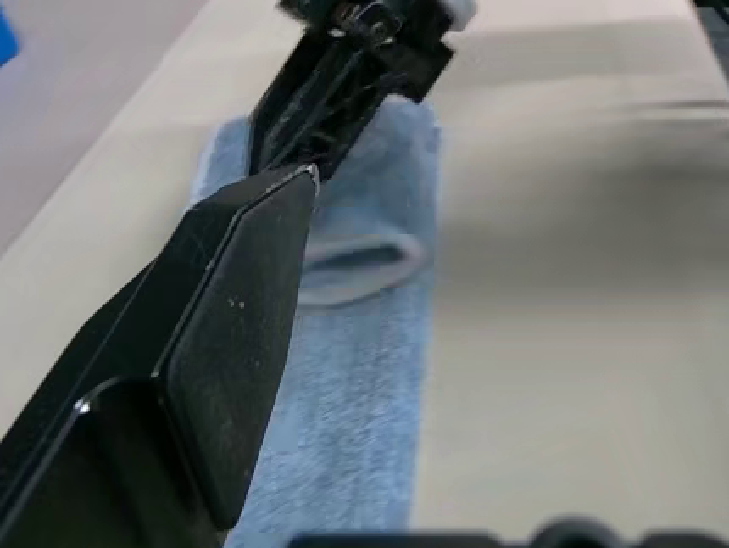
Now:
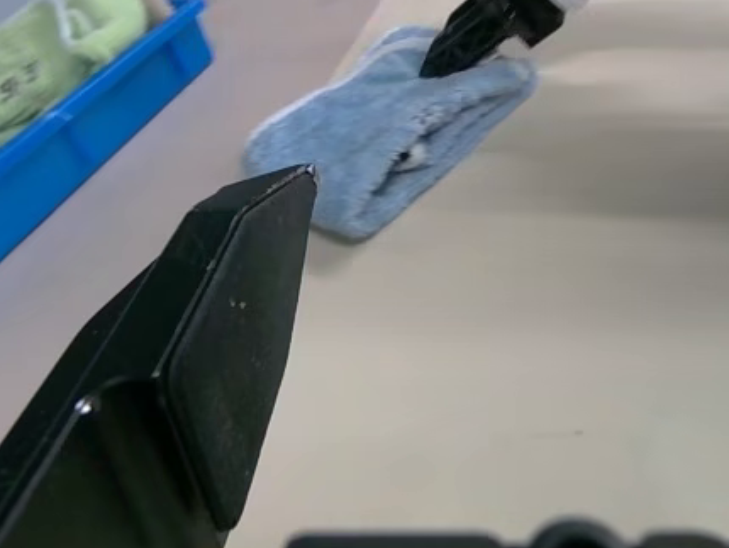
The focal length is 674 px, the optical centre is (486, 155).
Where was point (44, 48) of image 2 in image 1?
out of view
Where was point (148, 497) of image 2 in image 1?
on the gripper
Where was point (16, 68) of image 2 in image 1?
out of view
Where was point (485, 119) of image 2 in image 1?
hidden
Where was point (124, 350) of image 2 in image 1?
on the gripper
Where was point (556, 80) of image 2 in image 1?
hidden
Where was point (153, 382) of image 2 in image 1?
on the gripper
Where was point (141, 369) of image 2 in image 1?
on the gripper
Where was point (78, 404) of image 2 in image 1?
on the gripper
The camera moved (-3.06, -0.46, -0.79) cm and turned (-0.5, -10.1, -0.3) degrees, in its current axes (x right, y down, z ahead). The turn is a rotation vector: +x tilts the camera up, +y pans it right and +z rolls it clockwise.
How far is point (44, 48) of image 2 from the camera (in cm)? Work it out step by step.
In image 1: out of view, so can't triangulate
Estimated depth: about 52.4 cm
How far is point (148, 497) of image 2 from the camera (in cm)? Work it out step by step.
In image 1: it moves with the camera, so can't triangulate
Estimated depth: about 6.1 cm
